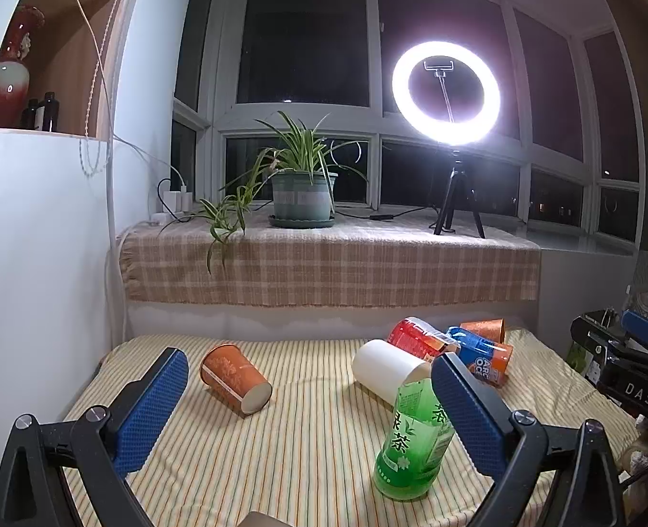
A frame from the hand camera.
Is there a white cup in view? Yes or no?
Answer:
yes
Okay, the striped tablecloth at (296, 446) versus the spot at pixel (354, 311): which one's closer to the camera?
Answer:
striped tablecloth at (296, 446)
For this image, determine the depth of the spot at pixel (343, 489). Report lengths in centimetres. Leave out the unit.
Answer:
23.4
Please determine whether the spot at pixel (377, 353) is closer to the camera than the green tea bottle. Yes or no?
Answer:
no
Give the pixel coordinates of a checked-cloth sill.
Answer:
(330, 268)
